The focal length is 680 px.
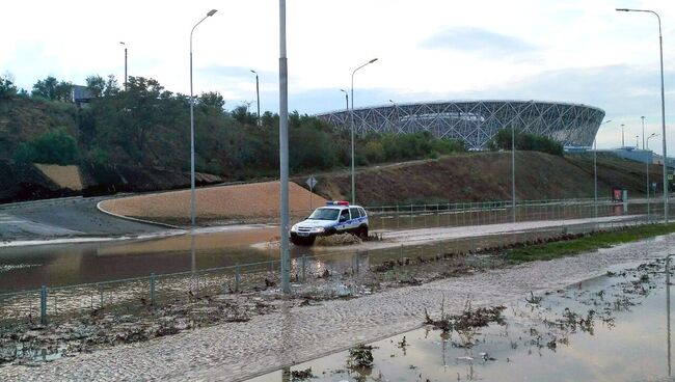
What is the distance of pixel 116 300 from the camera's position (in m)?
13.9

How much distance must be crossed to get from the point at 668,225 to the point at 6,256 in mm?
31859

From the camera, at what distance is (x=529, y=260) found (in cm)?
2077

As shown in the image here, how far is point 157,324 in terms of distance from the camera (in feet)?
36.6

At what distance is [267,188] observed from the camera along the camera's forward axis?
195ft

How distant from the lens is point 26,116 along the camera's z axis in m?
77.5

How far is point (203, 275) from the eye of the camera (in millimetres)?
17953

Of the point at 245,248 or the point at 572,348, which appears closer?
the point at 572,348

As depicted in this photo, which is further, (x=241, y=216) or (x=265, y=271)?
(x=241, y=216)

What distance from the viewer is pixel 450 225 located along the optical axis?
4269 cm

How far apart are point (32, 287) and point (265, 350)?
380 inches

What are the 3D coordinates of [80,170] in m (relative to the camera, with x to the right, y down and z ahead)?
(-20.67, -1.63, 54.78)

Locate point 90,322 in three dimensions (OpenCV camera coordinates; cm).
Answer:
(-417, 222, 1152)

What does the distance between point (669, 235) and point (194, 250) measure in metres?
21.3

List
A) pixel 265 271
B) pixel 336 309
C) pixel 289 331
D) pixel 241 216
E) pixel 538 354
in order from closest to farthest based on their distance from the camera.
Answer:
pixel 538 354 → pixel 289 331 → pixel 336 309 → pixel 265 271 → pixel 241 216

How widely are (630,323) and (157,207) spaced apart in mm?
38877

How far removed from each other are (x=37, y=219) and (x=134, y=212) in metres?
7.06

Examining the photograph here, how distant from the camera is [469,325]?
1059 centimetres

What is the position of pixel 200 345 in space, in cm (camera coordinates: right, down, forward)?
(-190, 215, 948)

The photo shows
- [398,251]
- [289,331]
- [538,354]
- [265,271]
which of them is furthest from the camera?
[398,251]

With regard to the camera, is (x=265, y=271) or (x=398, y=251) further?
(x=398, y=251)

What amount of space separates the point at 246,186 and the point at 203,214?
36.5 ft

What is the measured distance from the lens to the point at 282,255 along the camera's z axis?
48.0 ft
